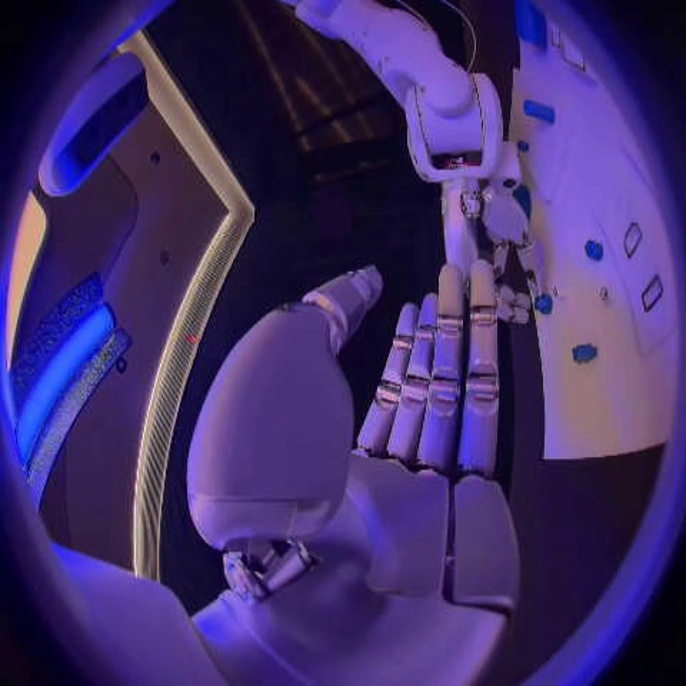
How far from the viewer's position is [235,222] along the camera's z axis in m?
1.271

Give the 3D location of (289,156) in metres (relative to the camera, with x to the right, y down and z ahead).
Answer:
(-0.457, -1.203, 1.233)

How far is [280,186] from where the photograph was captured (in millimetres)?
1398

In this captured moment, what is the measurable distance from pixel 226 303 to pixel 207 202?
66.4cm

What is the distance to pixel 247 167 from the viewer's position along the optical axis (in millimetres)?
1181

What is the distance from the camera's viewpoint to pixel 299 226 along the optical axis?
45.29 inches

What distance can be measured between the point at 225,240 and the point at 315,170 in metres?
0.826

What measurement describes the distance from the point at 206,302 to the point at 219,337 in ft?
0.909

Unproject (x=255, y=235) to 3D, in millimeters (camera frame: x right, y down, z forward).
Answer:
(-710, -674, 1312)

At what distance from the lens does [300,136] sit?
1128mm

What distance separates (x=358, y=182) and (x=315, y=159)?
1.406ft

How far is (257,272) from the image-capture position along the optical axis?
1.108 metres

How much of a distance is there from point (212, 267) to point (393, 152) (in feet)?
4.679

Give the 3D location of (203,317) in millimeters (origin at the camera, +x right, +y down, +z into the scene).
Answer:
(-944, -133, 1063)

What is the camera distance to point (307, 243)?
1.051m

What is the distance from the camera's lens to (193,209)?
957 mm

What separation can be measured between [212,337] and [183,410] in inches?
16.40

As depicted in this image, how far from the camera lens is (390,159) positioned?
3.615ft
